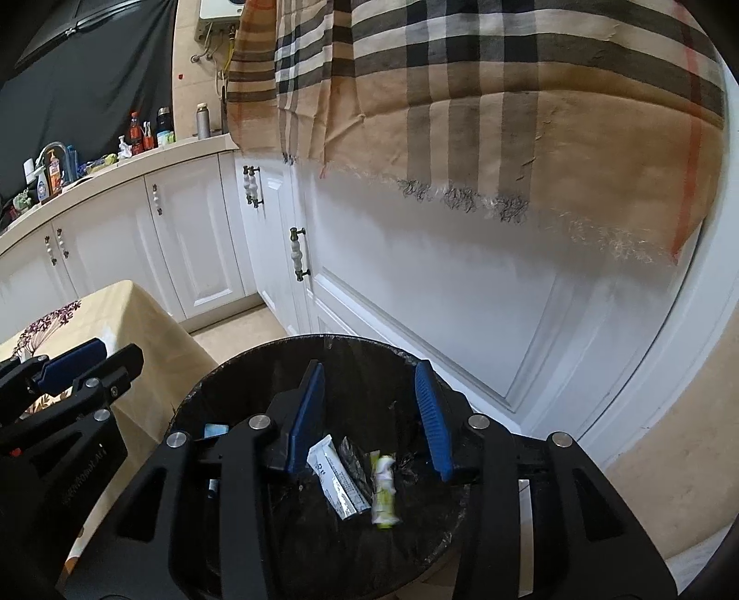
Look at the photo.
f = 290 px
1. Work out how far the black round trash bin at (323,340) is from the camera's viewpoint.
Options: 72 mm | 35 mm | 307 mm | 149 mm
307 mm
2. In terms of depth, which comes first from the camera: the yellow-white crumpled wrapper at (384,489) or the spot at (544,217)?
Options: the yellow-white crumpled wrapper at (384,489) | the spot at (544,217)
the spot at (544,217)
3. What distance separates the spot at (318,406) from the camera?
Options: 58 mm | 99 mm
99 mm
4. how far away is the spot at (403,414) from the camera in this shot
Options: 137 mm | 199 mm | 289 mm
289 mm
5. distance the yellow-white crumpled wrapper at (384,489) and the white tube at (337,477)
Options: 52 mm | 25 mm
52 mm
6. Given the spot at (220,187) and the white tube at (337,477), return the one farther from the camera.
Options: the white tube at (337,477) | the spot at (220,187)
the spot at (220,187)
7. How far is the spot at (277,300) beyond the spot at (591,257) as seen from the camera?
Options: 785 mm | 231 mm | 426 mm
785 mm
